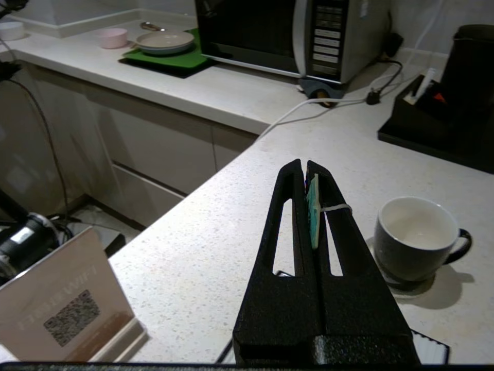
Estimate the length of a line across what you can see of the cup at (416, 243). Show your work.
Real size ≈ 9.4 cm
Edges: (385, 204), (437, 269)
Apparent size = √((437 - 385)² + (269 - 204)²) = 83 px
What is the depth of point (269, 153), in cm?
68.4
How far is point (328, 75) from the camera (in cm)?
87.7
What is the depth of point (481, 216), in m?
0.543
